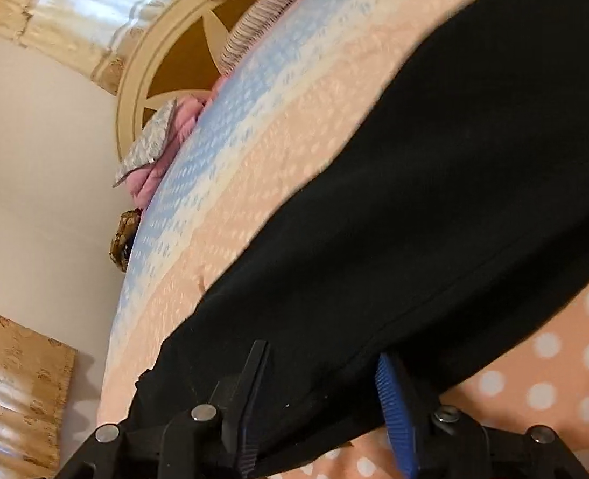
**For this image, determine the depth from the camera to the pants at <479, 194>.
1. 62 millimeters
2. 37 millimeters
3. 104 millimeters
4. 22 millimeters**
3. 104 millimeters

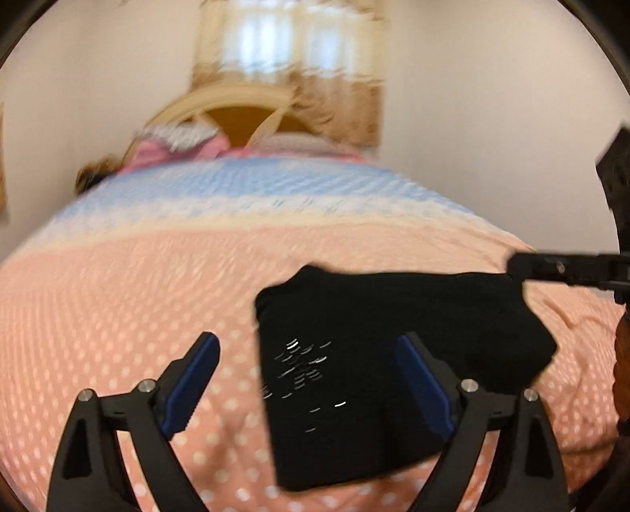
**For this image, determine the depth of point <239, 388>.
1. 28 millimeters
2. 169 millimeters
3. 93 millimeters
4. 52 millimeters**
2. 169 millimeters

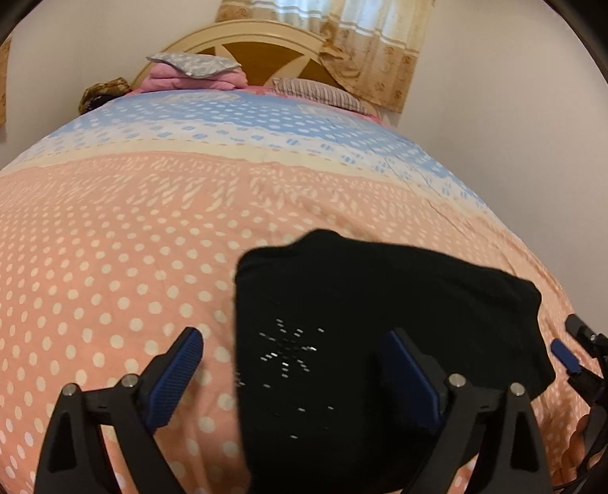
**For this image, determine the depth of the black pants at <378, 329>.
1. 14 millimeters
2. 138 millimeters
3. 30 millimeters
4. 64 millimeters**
2. 138 millimeters

